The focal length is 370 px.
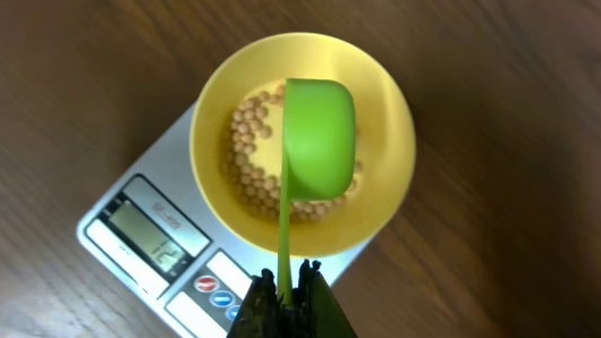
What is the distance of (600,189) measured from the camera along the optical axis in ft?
1.05

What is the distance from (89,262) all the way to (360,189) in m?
0.19

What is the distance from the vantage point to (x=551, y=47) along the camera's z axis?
1.063 feet

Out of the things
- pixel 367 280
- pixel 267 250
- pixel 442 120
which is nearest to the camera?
pixel 267 250

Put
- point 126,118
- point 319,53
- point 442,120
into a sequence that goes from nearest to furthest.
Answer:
point 319,53 < point 126,118 < point 442,120

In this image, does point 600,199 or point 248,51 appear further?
point 600,199

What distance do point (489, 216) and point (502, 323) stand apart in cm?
8.4

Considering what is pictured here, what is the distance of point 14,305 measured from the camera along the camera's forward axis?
0.23 meters

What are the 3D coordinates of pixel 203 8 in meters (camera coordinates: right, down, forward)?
(-0.073, -0.121, 0.274)

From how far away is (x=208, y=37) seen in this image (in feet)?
0.89

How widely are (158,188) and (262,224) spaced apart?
0.259 ft

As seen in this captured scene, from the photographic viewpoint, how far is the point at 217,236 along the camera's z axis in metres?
0.24

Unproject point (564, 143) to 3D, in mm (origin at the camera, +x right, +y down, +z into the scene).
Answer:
(218, -21, 318)

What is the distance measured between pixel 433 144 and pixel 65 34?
28.8cm

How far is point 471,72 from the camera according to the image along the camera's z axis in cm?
30.8

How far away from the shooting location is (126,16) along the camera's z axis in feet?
0.86

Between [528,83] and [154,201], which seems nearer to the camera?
[154,201]

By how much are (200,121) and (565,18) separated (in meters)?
0.33

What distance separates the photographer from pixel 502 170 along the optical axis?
1.004 ft

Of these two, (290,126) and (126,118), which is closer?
(290,126)

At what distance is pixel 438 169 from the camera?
0.971 feet

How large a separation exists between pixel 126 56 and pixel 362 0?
0.613 feet

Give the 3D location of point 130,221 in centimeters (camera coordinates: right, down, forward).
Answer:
(-11.2, 3.5, 23.5)
